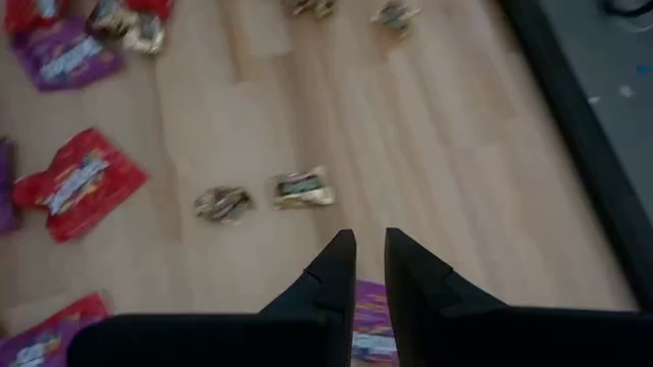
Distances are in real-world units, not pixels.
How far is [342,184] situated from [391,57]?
5.97 inches

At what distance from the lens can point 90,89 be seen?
30.5 centimetres

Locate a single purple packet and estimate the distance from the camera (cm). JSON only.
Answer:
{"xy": [372, 331], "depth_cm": 26.5}

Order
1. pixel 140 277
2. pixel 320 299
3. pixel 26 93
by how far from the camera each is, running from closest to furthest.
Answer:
pixel 320 299, pixel 140 277, pixel 26 93

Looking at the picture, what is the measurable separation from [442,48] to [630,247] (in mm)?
268

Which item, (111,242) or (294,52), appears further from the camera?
(294,52)

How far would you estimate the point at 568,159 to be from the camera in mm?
345

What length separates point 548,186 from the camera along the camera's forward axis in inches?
13.13

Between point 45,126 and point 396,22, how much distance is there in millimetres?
345

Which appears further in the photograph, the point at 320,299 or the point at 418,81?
the point at 418,81

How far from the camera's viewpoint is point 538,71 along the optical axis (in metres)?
0.363

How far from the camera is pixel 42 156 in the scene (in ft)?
0.932

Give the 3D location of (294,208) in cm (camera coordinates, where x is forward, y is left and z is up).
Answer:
(29.7, 3.2, -2.0)

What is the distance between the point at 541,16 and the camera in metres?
0.378

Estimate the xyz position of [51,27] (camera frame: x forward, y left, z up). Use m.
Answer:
(0.306, 0.258, 0.147)

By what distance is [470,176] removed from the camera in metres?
0.326

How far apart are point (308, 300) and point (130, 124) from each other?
30.7 cm

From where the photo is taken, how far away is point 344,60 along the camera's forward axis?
34.6cm
